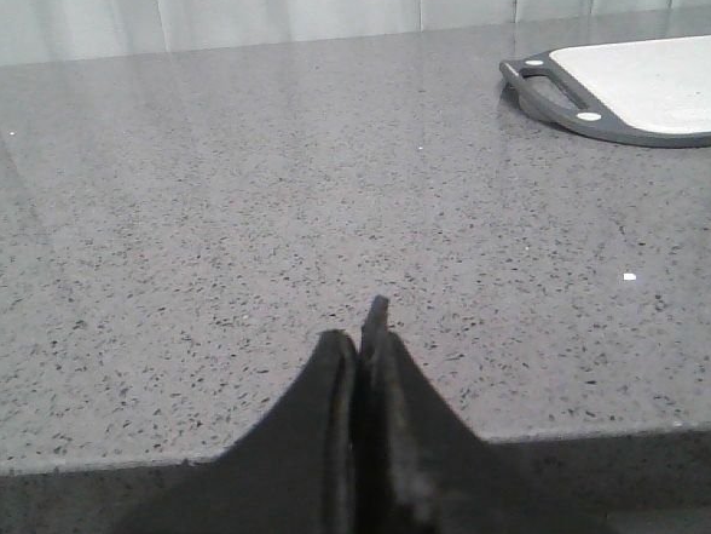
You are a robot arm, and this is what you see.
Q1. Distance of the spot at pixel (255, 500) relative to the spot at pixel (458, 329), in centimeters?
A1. 17.2

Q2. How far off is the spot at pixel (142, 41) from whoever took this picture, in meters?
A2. 0.739

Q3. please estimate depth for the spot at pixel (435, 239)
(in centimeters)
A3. 28.7

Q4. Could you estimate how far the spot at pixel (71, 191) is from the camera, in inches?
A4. 15.0

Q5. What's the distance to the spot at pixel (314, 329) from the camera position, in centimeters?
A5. 23.6

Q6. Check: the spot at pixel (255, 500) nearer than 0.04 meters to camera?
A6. Nope

